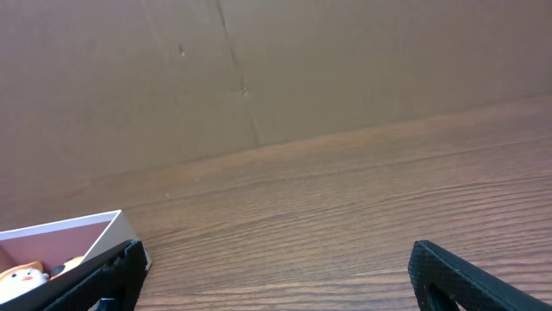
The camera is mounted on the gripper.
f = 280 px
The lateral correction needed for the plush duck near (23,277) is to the left.
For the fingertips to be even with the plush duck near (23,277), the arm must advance 175 millimetres.
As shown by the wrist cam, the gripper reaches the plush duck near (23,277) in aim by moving down.
